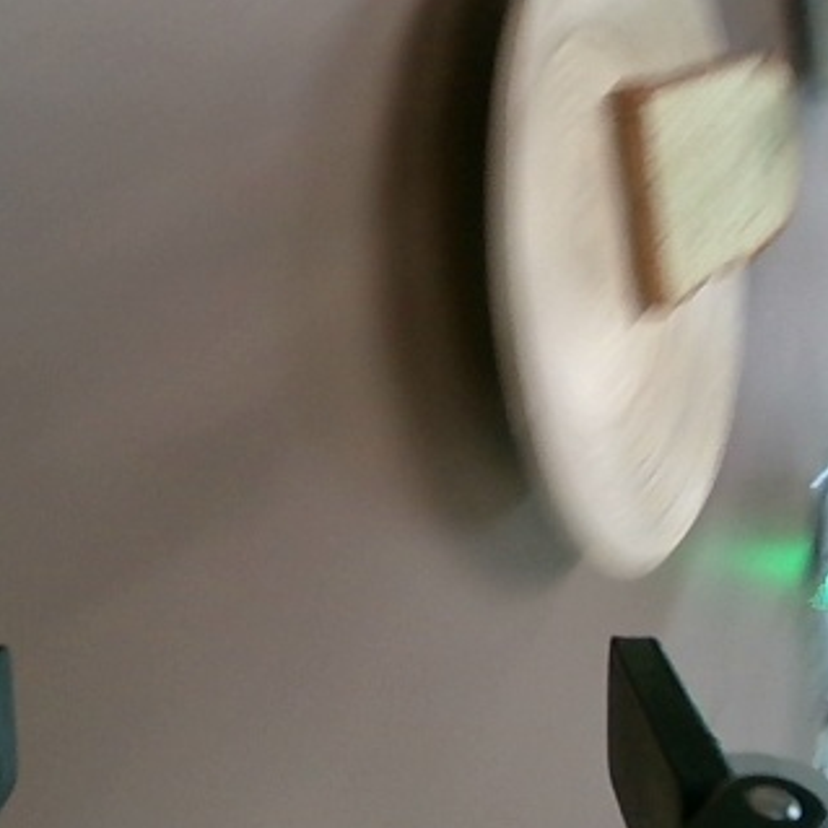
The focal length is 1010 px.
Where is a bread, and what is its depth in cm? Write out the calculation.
Pixel: (709, 133)
Opposite edges: (699, 67), (726, 265)
Size in the image = √((726 - 699)² + (265 - 67)²) = 200 px
True size ≈ 11.1 cm
Depth = focal length × true size / size in the image = 1010 × 11.1 / 200 = 56.1 cm
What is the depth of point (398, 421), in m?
0.352
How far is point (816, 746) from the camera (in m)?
1.048
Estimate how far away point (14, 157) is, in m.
0.221
